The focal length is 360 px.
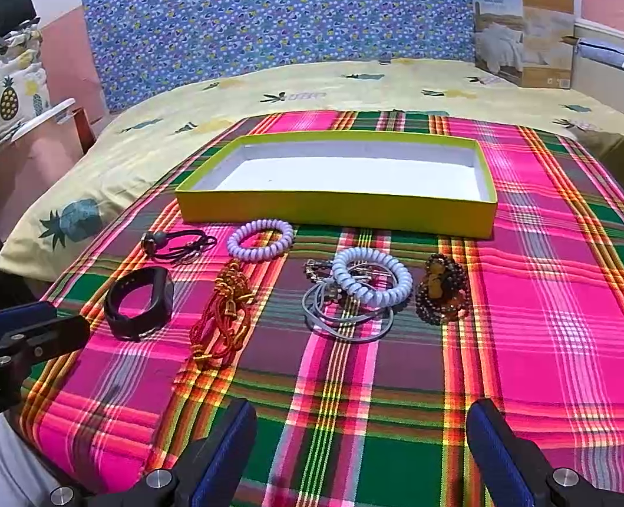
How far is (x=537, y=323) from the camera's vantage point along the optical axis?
0.624 ft

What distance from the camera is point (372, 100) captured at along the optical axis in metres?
0.937

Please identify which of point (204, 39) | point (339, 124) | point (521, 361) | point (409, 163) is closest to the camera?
point (521, 361)

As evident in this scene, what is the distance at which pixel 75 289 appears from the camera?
0.904 ft

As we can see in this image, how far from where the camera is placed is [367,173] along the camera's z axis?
36.9cm

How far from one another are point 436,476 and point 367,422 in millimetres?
42

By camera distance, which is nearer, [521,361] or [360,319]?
[521,361]

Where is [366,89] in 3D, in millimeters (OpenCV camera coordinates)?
(155, -527, 1066)

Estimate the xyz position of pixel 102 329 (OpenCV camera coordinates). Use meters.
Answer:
(-0.156, 0.049, 0.232)

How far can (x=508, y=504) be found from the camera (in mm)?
62

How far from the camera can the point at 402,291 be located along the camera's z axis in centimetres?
21.4

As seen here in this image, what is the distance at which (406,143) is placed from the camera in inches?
15.09

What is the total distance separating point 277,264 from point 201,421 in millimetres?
130

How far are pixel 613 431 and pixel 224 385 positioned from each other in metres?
0.214

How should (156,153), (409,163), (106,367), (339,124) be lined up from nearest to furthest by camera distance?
(106,367) < (409,163) < (339,124) < (156,153)

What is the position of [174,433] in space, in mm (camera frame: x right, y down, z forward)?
(-74, 88, 161)

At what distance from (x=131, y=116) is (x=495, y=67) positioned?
60.13 inches

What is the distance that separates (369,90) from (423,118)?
0.604 meters

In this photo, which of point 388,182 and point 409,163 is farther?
point 409,163

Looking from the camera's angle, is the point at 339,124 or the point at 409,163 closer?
the point at 409,163

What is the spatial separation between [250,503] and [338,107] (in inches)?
35.89

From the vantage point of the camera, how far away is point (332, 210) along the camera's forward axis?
288 mm

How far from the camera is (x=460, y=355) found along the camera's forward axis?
18.0 cm
